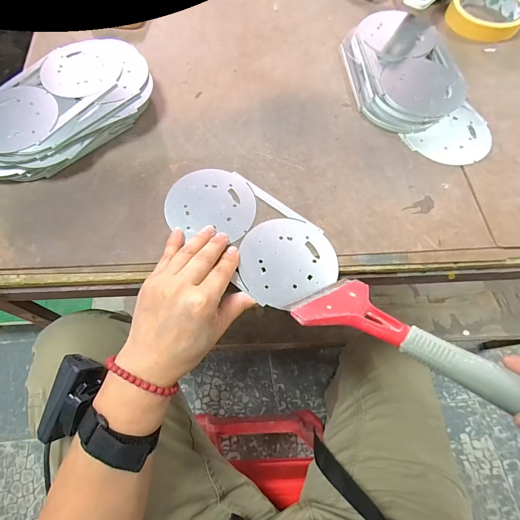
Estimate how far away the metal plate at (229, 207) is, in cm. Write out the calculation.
Opposite edges: (178, 179), (322, 290)
Actual span ≈ 18.4 cm
Span in the image = sqrt((322 - 178)^2 + (290 - 179)^2) = 182 px
Focal length ≈ 310 px
Distance from the camera = focal length * actual span / span in the image = 310 * 18.4 / 182 = 31.3 cm
